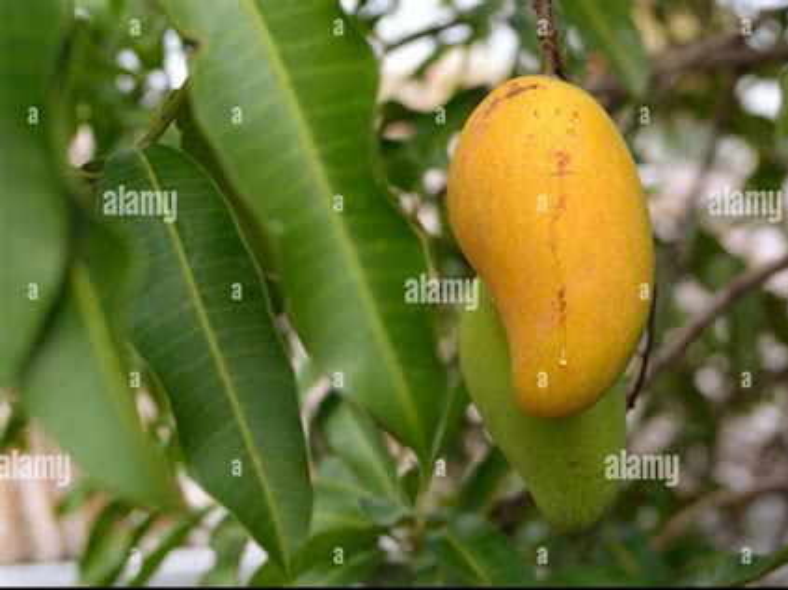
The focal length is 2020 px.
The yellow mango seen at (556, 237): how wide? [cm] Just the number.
6.7

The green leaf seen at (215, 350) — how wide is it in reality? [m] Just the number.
0.045

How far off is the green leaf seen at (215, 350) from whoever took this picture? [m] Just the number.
0.724

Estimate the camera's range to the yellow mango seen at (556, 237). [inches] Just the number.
28.4

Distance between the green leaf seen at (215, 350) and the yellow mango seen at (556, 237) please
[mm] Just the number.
129

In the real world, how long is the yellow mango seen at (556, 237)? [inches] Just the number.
4.7

